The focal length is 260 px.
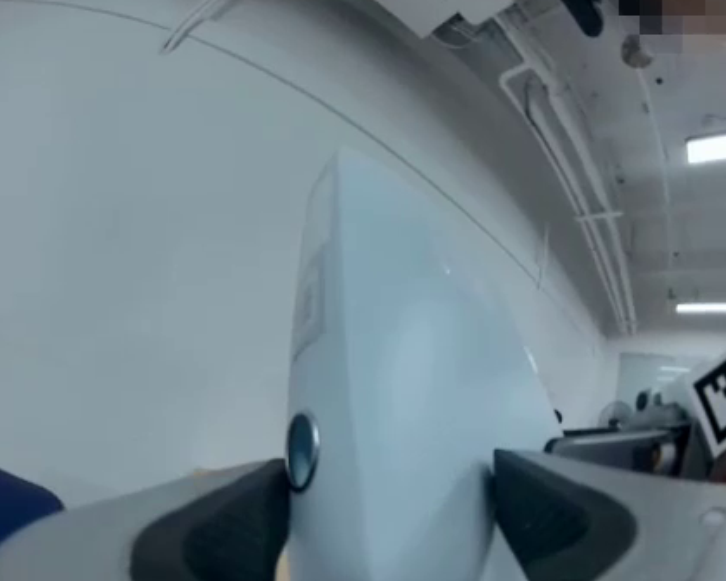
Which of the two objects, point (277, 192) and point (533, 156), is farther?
point (533, 156)

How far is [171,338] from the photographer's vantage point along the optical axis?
2.439ft

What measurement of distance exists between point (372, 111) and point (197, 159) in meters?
0.94

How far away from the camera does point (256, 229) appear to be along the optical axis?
94.3cm

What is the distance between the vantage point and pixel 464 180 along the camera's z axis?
1703 mm

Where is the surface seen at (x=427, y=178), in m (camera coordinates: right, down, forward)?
(0.373, -0.667, 1.489)

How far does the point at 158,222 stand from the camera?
2.501 ft

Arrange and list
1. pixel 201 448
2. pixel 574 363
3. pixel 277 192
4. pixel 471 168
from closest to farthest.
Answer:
pixel 201 448 < pixel 277 192 < pixel 471 168 < pixel 574 363

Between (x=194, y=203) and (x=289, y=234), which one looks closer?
(x=194, y=203)

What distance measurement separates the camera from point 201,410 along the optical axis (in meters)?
0.75

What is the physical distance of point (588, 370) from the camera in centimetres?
329.9

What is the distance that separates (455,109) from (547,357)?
2447 millimetres

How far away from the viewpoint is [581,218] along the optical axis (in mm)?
2098

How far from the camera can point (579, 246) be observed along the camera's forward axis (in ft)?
10.52

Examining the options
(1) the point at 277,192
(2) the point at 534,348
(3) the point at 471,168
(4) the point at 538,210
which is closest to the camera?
(1) the point at 277,192

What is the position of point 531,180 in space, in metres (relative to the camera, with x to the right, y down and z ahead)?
(1.755, -1.227, 2.422)

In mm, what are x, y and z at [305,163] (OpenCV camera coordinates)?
(-248, -545, 1079)

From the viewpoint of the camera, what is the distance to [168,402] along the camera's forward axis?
2.301 ft

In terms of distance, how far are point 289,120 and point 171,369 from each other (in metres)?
1.09

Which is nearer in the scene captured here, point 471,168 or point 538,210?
point 471,168

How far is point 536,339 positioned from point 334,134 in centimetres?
234.3

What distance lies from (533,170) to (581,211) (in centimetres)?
74.8

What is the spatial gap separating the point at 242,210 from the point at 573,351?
12.801 ft
